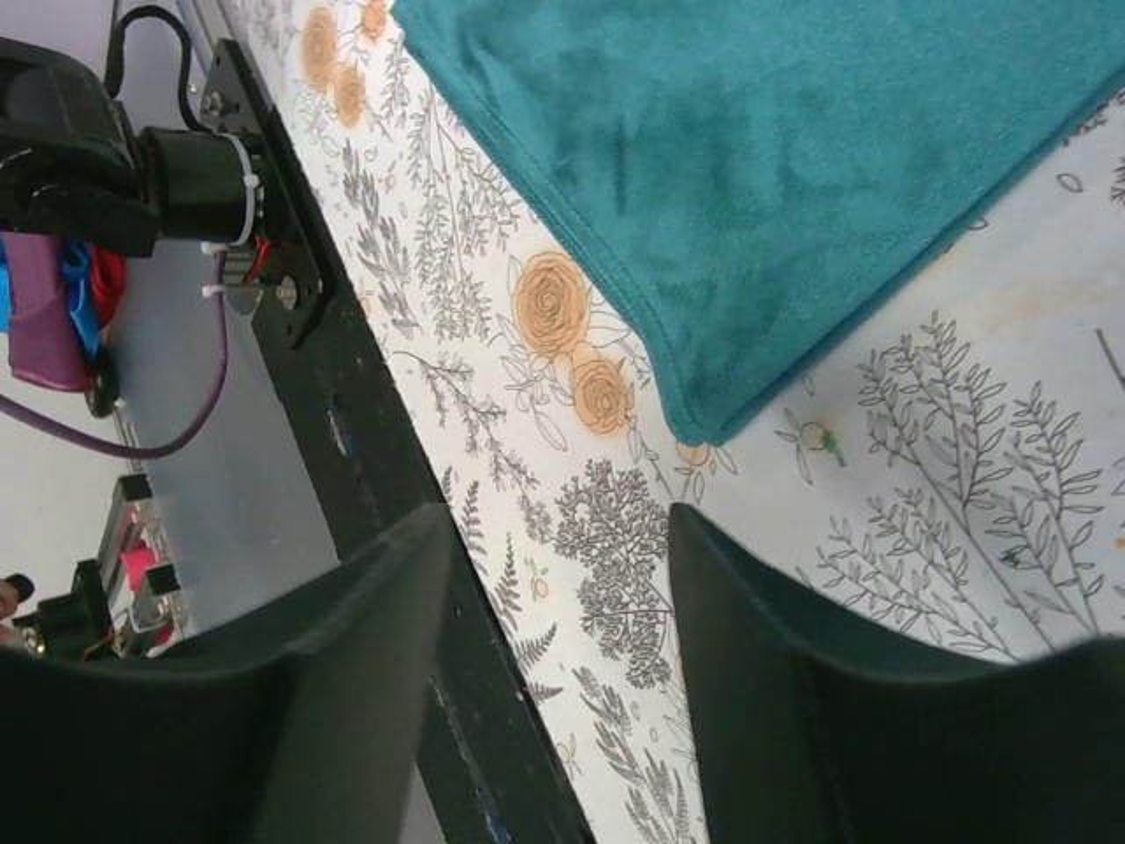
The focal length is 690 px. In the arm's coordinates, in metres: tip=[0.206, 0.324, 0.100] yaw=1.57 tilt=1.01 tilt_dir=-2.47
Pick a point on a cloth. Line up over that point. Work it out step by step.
Cloth: pixel (747, 166)
Spot straight below the gripper: (759, 463)
Offset right in the image ≈ -0.004 m
Offset up in the image ≈ 0.086 m
Image right, in the arm's axes = (cos(yaw), sin(yaw)) = (cos(1.57), sin(1.57)) = (0.001, 1.000)
Image up, in the arm's axes = (-sin(yaw), cos(yaw)) = (-1.000, 0.001)
Move = offset right * image right + offset up * image up = -0.004 * (0.001, 1.000) + 0.086 * (-1.000, 0.001) = (-0.086, -0.004) m
New position = tip + move = (0.206, 0.324) + (-0.086, -0.004) = (0.120, 0.320) m
Length of the move = sqrt((-0.086)^2 + (-0.004)^2) = 0.086 m
Lined up before moving (within 0.02 m)? 0.086 >= 0.02, so no
